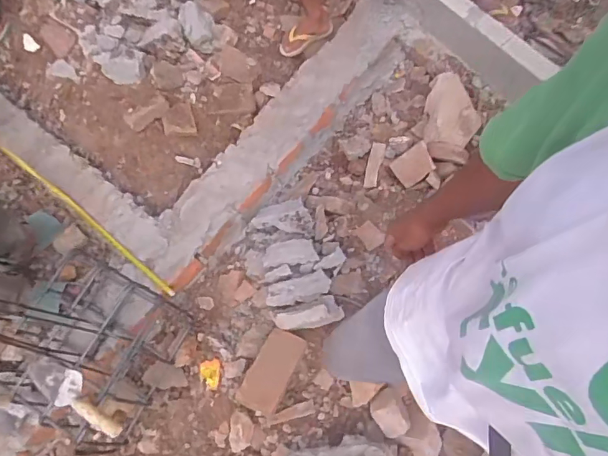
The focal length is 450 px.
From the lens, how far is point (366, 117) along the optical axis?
1587 millimetres

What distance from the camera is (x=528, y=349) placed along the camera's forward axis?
0.912 ft

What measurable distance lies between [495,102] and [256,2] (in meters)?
0.97

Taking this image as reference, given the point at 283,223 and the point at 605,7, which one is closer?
the point at 283,223

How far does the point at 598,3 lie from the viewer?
64.27 inches

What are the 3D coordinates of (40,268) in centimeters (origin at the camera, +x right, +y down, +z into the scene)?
(-87.8, 13.4, 158.5)

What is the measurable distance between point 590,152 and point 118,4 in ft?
5.85

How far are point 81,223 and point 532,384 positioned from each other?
5.292 feet

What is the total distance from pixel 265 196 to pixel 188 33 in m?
0.66

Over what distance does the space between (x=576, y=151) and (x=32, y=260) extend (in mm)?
1721

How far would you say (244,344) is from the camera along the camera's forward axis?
1247 millimetres

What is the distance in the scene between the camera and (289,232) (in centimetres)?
139.9

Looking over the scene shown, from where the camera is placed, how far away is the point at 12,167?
1.74m

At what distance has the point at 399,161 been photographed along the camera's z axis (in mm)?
1376

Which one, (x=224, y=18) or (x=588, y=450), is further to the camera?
(x=224, y=18)

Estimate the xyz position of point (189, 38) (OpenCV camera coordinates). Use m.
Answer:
(-0.405, -0.673, 1.642)

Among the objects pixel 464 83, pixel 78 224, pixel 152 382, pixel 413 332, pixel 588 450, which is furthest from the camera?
pixel 78 224

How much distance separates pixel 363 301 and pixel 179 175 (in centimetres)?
79.3

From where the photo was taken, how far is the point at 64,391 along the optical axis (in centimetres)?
111.8

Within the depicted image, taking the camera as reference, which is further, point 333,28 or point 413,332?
point 333,28

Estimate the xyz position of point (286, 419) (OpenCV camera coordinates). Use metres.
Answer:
(-0.043, 0.499, 1.188)

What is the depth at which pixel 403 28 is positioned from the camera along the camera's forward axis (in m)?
1.58

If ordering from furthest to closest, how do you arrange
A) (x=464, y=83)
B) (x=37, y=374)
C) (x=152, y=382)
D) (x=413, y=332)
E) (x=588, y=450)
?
(x=464, y=83) → (x=152, y=382) → (x=37, y=374) → (x=413, y=332) → (x=588, y=450)
